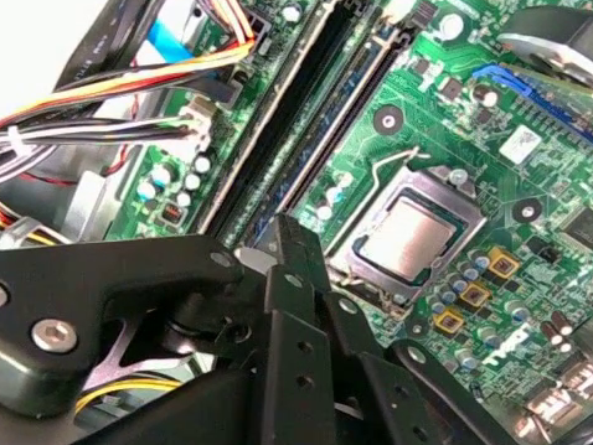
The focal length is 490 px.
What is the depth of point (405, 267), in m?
0.225
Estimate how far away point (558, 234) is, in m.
0.218
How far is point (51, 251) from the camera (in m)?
0.090
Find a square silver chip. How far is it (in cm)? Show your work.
Position in the image: (407, 241)
Opposite edges: (388, 270), (427, 209)
Span in pixels = sqrt((427 - 388)^2 + (270 - 209)^2) = 72 px
Actual span ≈ 3.2 cm
Depth = focal length * actual span / span in pixels = 490 * 3.2 / 72 = 21.8 cm
